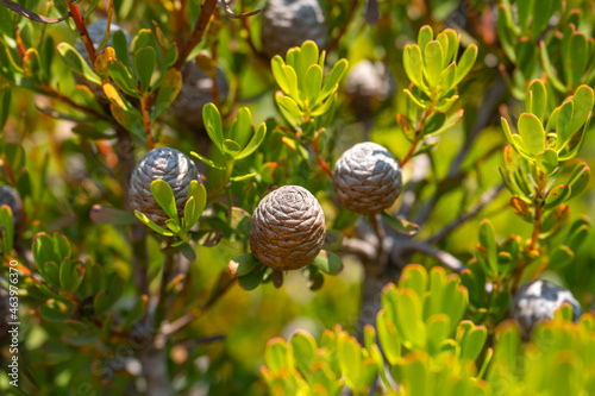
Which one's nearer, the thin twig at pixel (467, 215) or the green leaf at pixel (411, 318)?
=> green leaf
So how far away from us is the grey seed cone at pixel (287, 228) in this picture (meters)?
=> 0.375
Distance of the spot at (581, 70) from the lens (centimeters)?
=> 44.0
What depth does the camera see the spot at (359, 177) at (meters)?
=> 0.406
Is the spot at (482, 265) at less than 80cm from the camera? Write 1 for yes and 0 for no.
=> 1
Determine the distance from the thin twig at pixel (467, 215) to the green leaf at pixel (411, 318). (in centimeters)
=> 18.9
